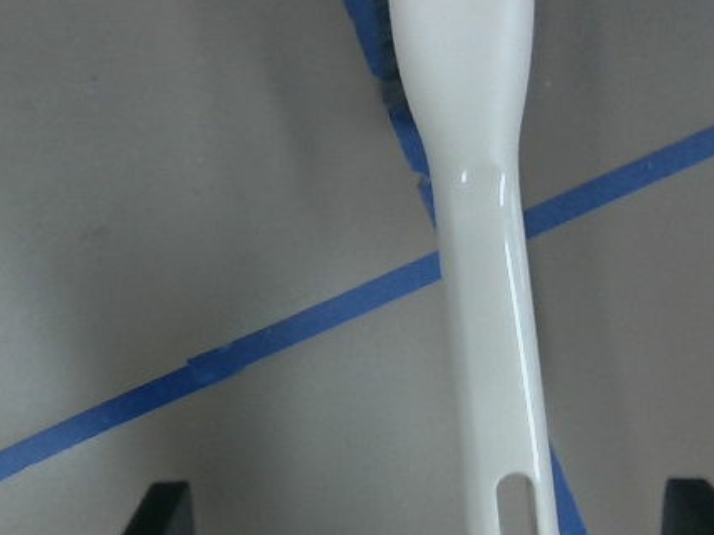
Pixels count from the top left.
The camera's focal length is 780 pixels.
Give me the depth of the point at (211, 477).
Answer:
28.2 cm.
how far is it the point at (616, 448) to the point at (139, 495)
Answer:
17.8 cm.
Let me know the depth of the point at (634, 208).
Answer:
27.3 cm.
